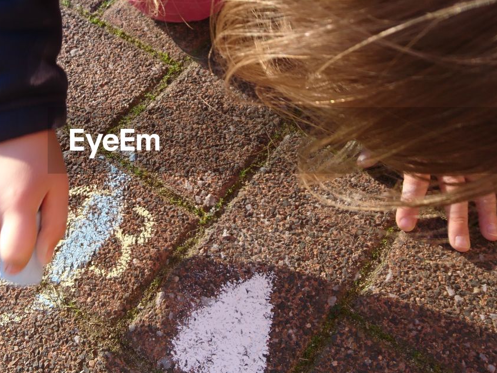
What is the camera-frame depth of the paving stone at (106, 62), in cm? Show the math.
Opposite edges: (70, 9), (70, 126)
Actual size across the line of sight ~ 9.6 cm
Size in pixels = 126 - 9 = 117 px
Focal length ~ 740 px
Distance from the camera = focal length * actual size / size in pixels = 740 * 9.6 / 117 = 60.7 cm
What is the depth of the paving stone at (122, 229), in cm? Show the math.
Opposite edges: (140, 181), (64, 296)
Actual size across the line of sight ~ 9.8 cm
Size in pixels = sqrt((140 - 64)**2 + (296 - 181)**2) = 138 px
Distance from the camera = focal length * actual size / size in pixels = 740 * 9.8 / 138 = 52.6 cm
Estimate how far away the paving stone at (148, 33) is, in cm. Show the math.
Opposite edges: (106, 9), (184, 53)
Actual size across the line of sight ~ 7.7 cm
Size in pixels = sqrt((184 - 106)**2 + (53 - 9)**2) = 90 px
Distance from the camera = focal length * actual size / size in pixels = 740 * 7.7 / 90 = 63.3 cm
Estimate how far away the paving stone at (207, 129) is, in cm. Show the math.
Opposite edges: (154, 99), (247, 166)
Actual size across the line of sight ~ 8.9 cm
Size in pixels = sqrt((247 - 154)**2 + (166 - 99)**2) = 115 px
Distance from the camera = focal length * actual size / size in pixels = 740 * 8.9 / 115 = 57.3 cm
